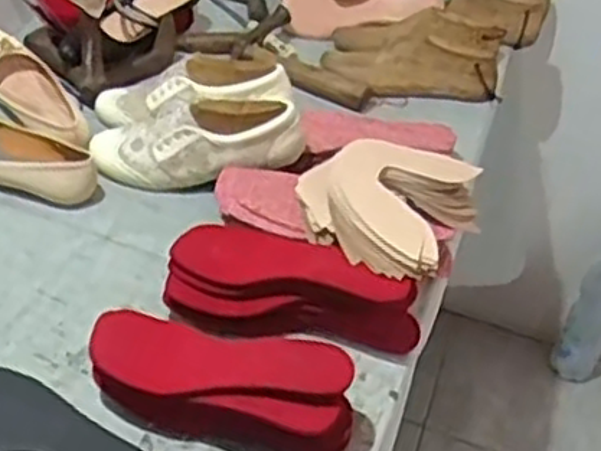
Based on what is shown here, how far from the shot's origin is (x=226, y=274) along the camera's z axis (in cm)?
89.6

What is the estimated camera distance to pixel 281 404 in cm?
78.8

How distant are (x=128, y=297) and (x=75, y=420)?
16.9 centimetres

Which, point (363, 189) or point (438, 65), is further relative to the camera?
point (438, 65)

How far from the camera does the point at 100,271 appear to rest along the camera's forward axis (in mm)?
965

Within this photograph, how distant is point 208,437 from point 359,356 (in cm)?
17.1

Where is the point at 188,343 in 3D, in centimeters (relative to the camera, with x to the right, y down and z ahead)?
(-10.1, 10.5, 81.3)

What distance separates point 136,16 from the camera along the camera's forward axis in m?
1.190

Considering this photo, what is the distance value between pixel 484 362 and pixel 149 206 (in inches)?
38.29

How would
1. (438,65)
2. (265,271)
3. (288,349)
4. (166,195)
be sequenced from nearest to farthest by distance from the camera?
1. (288,349)
2. (265,271)
3. (166,195)
4. (438,65)

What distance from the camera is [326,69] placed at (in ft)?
3.977

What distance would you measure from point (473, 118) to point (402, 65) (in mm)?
129

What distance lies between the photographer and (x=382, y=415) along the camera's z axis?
864 millimetres

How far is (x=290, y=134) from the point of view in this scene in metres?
1.021

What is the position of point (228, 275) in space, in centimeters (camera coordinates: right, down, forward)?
(-7.1, 4.9, 89.6)

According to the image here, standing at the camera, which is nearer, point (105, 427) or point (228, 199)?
point (105, 427)

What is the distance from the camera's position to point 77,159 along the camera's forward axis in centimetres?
102.4

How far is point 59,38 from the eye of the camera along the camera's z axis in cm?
119.0

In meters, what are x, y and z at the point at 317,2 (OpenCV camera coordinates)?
(0.025, -0.323, 1.291)

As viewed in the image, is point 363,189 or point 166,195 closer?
point 363,189

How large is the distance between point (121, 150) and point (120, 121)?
8.4cm

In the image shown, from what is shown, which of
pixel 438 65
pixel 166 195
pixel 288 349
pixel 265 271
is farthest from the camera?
pixel 438 65
